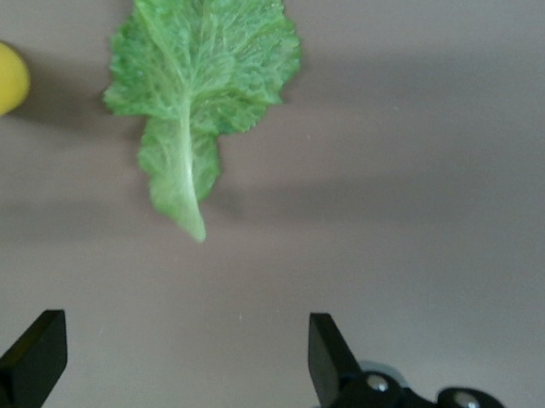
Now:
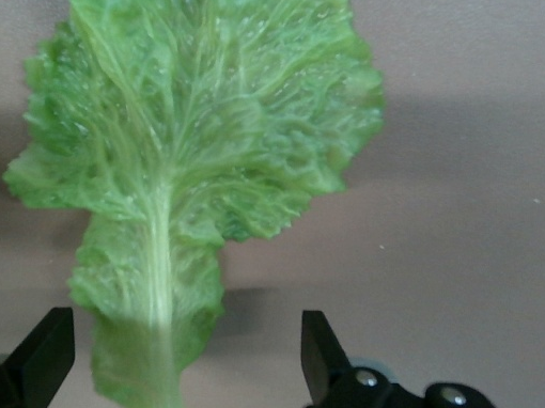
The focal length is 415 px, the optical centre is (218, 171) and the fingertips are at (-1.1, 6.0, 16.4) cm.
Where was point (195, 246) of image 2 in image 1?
[203, 134]
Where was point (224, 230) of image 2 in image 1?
[218, 127]
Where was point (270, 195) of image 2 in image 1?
[243, 107]
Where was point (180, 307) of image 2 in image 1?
[195, 167]
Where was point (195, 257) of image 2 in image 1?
[203, 141]
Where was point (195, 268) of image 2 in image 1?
[203, 147]
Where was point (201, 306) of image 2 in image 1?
[207, 167]
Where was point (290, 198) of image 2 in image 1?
[254, 109]
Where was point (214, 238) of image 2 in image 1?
[213, 130]
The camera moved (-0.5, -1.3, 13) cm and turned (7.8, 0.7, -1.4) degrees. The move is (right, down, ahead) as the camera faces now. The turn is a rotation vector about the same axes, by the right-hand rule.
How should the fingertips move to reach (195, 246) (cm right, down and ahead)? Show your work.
Match in image 1: (203, 134)
Lens distortion: small
Corrected for the turn = (203, 134) rotated by (-7.8, -0.7, 1.4) degrees = (198, 190)
Shift in y = 190 - 246 = -56 px
Pixels from centre = 190 - 171 = 19 px
Depth = (focal length · move down - pixels from centre · move ahead) / shift = (415 · (-1.3) - 19 · 13) / (-56) = (-539.5 - 247) / (-56) = -786.5 / (-56) = 14.0 cm
Right of the camera = (x - centre x) · depth / focal length = (195 - 218) · 14.0 / 415 = -0.8 cm
Down from the camera = (y - centre y) · depth / focal length = (246 - 171) · 14.0 / 415 = 2.5 cm
From the fingertips = (right, down, depth) - fingertips = (-0.8, 2.5, 14.0) - (-1.1, 6.0, 16.4) = (0.3, -3.5, -2.4) cm
If I closed now, would that point be between the fingertips? no
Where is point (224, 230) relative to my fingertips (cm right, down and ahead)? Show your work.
Match in image 1: (218, 127)
Lens distortion: small
Corrected for the turn = (218, 127) rotated by (-7.8, -0.7, 1.4) degrees = (213, 184)
Shift in y = 184 - 230 = -46 px
Pixels from centre = 184 - 171 = 13 px
Depth = (focal length · move down - pixels from centre · move ahead) / shift = (415 · (-1.3) - 13 · 13) / (-46) = (-539.5 - 169) / (-46) = -708.5 / (-46) = 15.4 cm
Right of the camera = (x - centre x) · depth / focal length = (224 - 218) · 15.4 / 415 = 0.2 cm
Down from the camera = (y - centre y) · depth / focal length = (230 - 171) · 15.4 / 415 = 2.2 cm
From the fingertips = (right, down, depth) - fingertips = (0.2, 2.2, 15.4) - (-1.1, 6.0, 16.4) = (1.3, -3.8, -1.0) cm
If I closed now, would that point be between the fingertips? no
